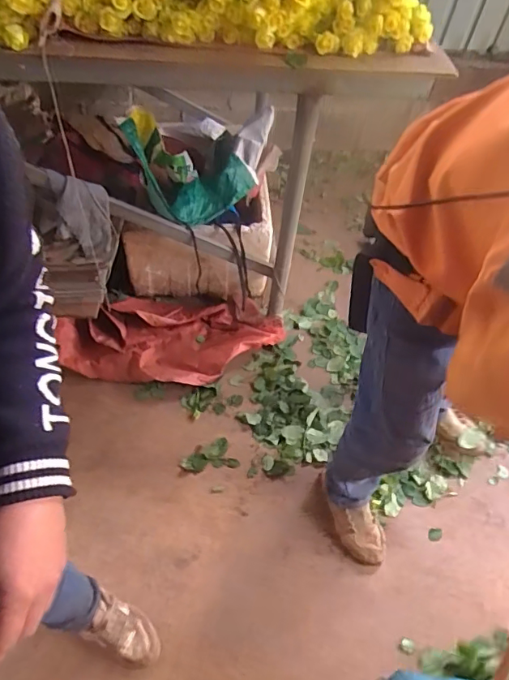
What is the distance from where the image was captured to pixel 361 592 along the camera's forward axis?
1165mm

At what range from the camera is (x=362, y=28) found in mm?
1030

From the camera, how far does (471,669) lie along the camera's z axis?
104.6cm

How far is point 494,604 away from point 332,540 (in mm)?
402

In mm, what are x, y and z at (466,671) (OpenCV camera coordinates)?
(450, 703, 1046)

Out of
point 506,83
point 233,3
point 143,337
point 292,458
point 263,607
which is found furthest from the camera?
point 143,337

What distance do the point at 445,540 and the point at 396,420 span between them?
60.4cm

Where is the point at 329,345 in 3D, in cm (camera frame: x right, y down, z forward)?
(25.0, 1.8, 164.1)

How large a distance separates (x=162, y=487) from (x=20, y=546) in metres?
1.00

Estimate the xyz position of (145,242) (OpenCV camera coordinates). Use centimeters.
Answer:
(-34.0, -30.5, 153.9)

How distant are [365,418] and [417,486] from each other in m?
0.57

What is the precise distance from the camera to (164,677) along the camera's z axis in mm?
1036

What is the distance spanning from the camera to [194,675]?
104.9cm

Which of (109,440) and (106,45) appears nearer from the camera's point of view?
(106,45)

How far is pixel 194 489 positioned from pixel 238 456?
0.494ft

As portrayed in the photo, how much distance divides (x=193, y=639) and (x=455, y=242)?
3.326 ft

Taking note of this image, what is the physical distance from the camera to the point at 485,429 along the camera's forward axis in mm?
1439

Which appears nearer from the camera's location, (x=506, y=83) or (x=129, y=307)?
(x=506, y=83)

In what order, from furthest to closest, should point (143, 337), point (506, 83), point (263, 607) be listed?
point (143, 337) → point (263, 607) → point (506, 83)

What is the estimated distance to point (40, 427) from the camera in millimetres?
370

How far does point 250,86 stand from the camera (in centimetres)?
106.2

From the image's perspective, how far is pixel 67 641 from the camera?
106.5 centimetres

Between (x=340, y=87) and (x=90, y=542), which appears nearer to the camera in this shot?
(x=340, y=87)
